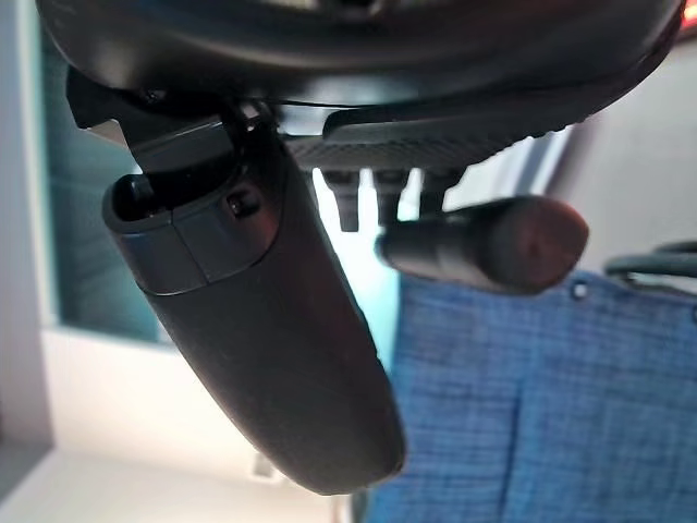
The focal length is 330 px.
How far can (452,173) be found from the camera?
0.105 meters

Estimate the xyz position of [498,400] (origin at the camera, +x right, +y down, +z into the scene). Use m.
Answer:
(0.113, 0.097, 0.250)

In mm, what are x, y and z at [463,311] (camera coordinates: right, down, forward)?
(87, 29, 250)

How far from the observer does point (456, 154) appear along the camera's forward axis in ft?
0.235

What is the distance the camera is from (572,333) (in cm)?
25.6

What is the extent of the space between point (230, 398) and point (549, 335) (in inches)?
10.27

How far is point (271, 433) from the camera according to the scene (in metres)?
0.071

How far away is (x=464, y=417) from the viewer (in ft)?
0.801

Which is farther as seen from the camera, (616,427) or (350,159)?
(616,427)

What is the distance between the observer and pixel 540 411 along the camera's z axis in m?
0.253

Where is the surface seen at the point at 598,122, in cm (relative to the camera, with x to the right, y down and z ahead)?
(78.6, -47.3, 104.1)

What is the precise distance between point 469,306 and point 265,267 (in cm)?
22.4

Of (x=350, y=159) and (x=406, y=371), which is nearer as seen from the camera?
(x=350, y=159)

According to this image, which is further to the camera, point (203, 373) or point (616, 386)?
point (616, 386)

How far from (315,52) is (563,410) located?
30.3cm

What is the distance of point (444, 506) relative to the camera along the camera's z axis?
0.771 ft

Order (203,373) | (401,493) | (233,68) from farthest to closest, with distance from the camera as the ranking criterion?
(401,493), (203,373), (233,68)

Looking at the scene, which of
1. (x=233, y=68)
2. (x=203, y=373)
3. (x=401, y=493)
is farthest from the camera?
(x=401, y=493)

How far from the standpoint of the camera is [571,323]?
0.841 feet

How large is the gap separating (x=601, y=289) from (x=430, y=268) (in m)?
0.211

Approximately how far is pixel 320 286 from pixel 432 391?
0.691ft

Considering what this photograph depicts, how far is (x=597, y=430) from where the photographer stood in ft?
0.837

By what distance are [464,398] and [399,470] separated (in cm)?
17.8
